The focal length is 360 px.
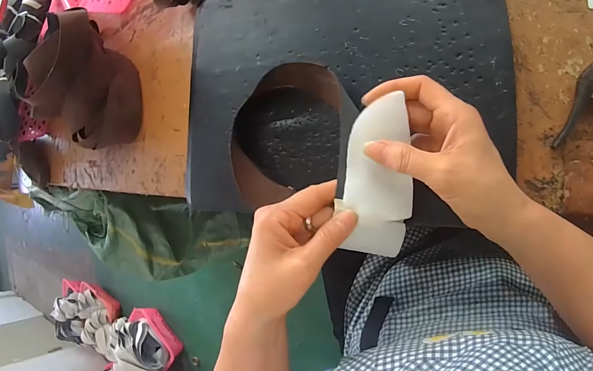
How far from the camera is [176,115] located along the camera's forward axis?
52.4cm

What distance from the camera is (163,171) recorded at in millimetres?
543

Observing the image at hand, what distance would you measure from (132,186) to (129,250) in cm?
40.6

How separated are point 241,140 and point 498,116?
11.72 inches

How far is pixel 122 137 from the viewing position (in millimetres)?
560

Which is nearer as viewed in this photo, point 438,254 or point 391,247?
point 391,247

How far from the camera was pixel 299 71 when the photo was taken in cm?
36.1

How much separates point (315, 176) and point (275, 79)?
11.5 cm

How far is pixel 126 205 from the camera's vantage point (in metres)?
0.876

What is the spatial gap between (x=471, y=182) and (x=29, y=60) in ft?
2.070

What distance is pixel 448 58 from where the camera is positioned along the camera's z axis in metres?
0.314

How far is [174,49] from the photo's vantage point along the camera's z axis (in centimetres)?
52.7

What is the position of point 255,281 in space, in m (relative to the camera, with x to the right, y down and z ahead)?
(-0.032, 0.074, 0.267)

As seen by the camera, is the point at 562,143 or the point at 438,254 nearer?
the point at 562,143

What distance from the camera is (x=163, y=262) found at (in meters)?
0.958

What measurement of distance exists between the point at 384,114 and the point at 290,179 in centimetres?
17.4

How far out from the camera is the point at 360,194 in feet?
0.913

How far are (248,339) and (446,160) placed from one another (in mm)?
217

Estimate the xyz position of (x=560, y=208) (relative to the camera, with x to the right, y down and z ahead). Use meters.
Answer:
(0.256, 0.024, 0.279)

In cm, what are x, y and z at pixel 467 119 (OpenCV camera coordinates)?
(12.0, -4.7, 23.0)
